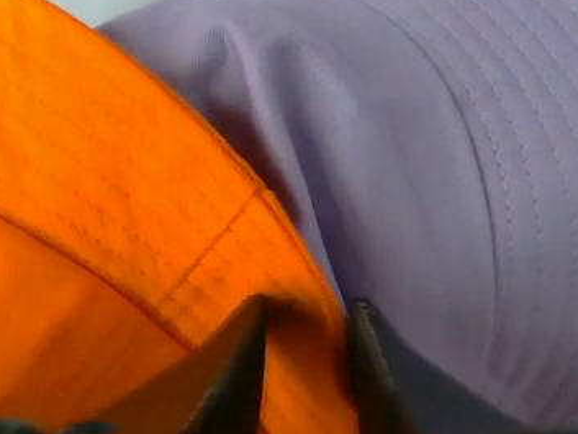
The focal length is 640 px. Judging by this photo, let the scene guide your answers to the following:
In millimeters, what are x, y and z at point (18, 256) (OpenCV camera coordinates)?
(-60, 9, 145)

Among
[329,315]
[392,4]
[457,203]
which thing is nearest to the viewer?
[329,315]

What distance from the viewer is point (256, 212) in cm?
13.4

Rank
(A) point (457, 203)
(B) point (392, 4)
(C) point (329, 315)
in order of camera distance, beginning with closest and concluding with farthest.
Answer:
(C) point (329, 315) < (A) point (457, 203) < (B) point (392, 4)

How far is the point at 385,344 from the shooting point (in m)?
0.109

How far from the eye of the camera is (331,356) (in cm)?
13.3

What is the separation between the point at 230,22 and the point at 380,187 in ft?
0.183

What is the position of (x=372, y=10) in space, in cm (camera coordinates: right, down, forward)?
(2.3, -5.7, 17.7)

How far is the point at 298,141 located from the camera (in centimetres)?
15.0

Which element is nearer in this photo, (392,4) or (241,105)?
(241,105)

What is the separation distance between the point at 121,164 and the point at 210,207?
2.2 cm

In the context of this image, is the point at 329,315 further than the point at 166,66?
No

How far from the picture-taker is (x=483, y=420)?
0.253ft

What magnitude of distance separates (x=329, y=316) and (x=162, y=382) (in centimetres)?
4.7

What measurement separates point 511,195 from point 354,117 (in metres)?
0.043

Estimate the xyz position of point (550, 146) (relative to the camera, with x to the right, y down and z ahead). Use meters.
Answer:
(0.065, -0.017, 0.155)

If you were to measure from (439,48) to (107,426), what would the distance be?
0.422 feet

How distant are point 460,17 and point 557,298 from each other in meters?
0.077

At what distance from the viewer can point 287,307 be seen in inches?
5.32

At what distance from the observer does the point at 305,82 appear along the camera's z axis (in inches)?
5.97

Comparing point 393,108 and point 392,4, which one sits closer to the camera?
point 393,108

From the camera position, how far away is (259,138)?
5.78 inches

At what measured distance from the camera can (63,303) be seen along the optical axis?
14.4cm
